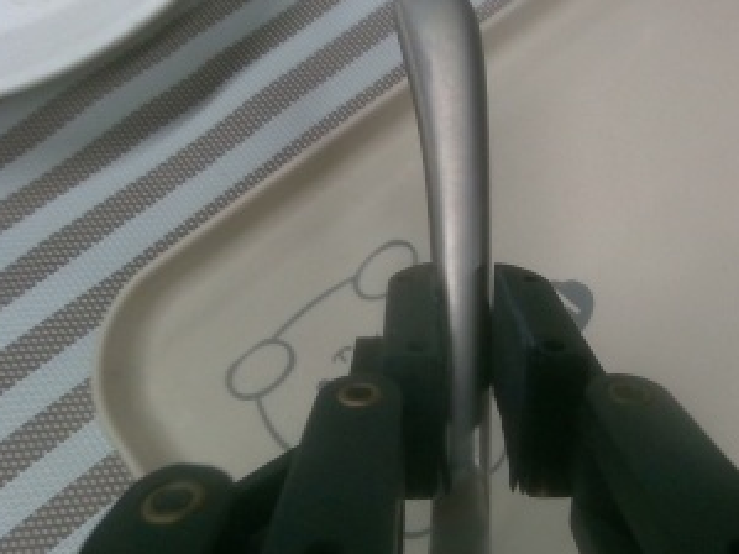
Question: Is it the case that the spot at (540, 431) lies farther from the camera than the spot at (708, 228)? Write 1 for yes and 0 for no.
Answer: 0

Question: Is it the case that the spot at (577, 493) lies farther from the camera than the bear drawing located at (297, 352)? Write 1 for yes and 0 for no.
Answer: 0

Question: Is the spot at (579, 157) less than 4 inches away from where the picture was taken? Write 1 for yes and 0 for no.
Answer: 0

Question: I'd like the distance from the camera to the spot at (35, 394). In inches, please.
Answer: approximately 6.5 inches

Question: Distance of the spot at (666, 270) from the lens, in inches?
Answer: approximately 6.2 inches

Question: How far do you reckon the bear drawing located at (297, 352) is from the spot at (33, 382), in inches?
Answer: approximately 3.1 inches

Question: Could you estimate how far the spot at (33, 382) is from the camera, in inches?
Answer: approximately 6.5 inches

